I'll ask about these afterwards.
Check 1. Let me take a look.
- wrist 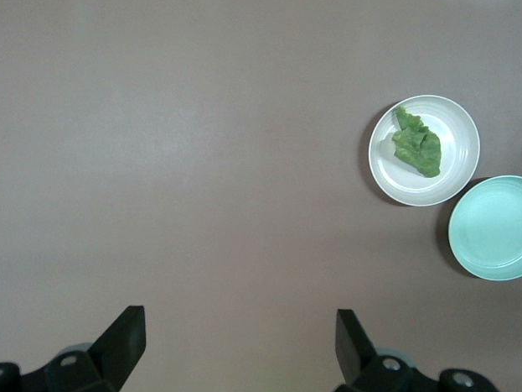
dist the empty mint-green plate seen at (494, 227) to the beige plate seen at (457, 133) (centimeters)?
20
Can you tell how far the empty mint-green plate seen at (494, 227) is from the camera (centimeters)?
61
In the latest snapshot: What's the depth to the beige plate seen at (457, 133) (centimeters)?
59
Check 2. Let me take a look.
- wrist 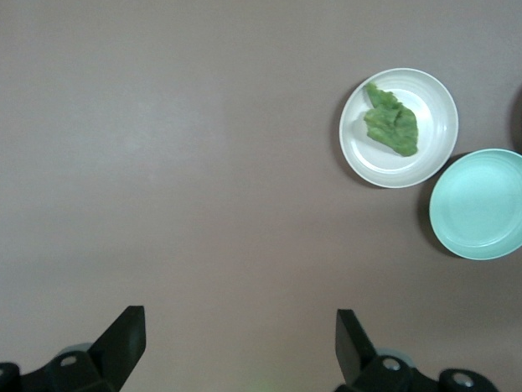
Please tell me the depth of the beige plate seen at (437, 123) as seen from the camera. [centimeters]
55
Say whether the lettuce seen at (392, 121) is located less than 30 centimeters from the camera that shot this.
nope
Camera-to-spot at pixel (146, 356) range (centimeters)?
66
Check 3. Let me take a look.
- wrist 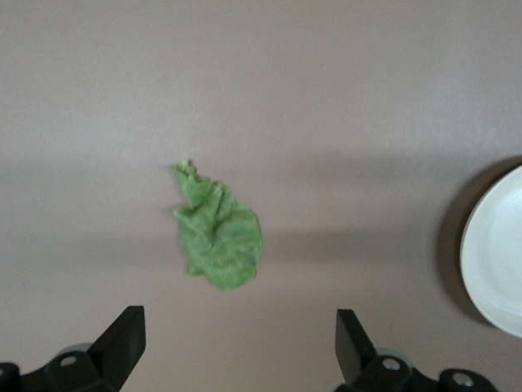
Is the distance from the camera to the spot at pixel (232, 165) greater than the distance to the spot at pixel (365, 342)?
yep
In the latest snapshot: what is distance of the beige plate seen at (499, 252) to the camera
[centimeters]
34
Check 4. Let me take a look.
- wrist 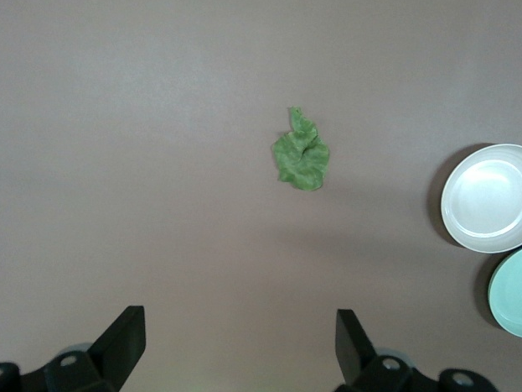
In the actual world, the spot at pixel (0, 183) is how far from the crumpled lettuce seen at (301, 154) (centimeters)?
57
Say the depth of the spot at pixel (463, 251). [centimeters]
62
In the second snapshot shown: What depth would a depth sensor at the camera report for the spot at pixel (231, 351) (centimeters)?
65
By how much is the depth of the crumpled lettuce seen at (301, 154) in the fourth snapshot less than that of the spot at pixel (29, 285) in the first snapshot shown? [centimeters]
9
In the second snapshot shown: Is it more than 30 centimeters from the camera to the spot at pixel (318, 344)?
yep
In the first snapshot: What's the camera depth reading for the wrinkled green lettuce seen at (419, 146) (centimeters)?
58
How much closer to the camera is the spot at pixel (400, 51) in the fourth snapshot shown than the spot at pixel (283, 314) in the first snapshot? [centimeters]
10
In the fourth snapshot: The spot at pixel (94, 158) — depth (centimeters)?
60
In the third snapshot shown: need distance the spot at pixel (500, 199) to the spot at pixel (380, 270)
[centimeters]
14
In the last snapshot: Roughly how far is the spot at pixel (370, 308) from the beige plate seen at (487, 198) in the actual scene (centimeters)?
30
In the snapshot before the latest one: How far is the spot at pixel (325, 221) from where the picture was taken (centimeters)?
35
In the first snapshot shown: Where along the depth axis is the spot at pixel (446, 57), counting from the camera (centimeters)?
59
